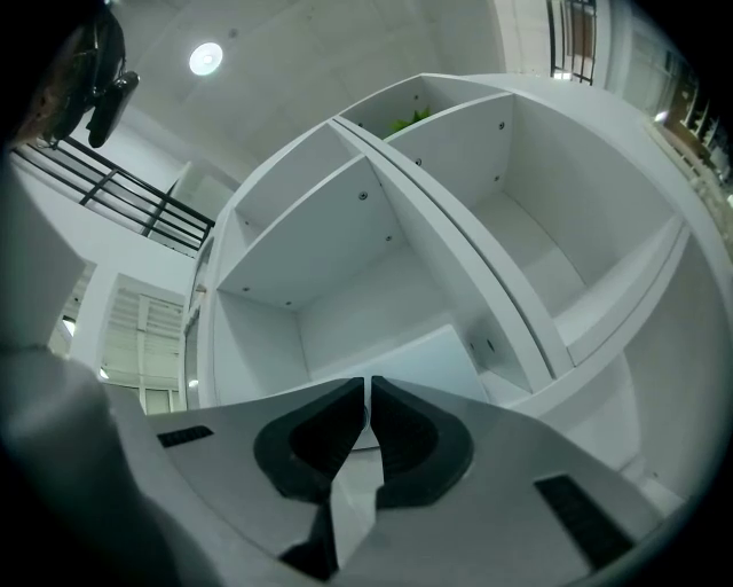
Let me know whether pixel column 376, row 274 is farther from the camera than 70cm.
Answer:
No
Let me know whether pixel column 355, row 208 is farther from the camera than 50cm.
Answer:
No
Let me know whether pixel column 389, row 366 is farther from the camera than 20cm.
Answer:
No
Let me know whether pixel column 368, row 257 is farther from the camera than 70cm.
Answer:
No
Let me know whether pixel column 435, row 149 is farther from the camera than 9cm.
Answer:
Yes
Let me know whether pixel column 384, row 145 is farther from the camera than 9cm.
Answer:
Yes
